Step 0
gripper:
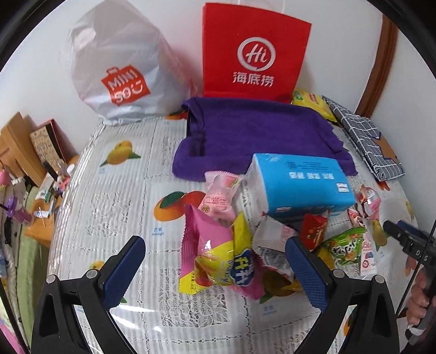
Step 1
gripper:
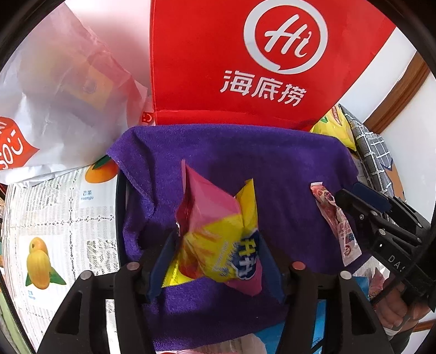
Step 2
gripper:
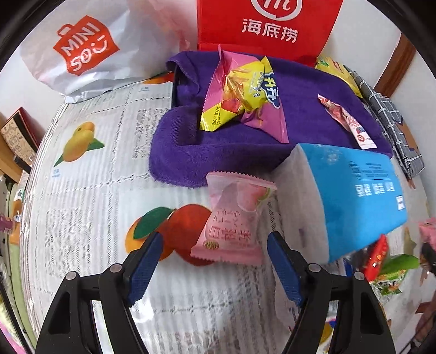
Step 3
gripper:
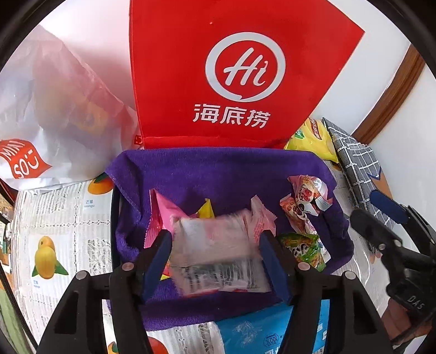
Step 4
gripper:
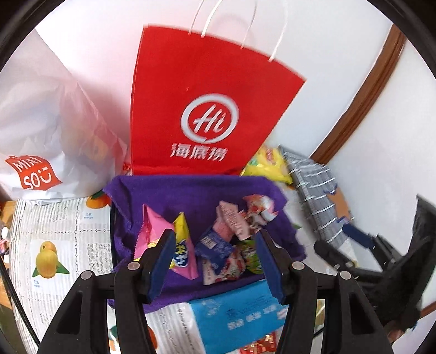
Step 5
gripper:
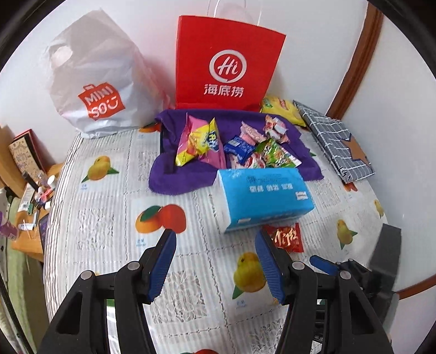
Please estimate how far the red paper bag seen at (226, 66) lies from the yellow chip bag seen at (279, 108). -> about 23.2 cm
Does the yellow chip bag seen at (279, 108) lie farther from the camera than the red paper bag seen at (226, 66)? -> yes
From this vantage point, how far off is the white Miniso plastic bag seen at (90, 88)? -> about 23.1 cm
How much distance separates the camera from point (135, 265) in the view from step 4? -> about 7.1 cm
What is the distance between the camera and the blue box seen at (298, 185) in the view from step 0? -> about 19.4 cm
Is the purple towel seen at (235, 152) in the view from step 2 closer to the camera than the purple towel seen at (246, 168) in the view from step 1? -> yes
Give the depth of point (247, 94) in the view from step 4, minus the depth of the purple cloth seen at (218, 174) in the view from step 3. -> -3.6 cm
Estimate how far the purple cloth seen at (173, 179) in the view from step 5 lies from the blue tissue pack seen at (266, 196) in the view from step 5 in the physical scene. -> about 14.4 cm
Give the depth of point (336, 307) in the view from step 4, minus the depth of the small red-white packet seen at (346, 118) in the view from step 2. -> -14.6 cm
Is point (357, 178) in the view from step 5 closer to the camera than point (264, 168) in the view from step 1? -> no
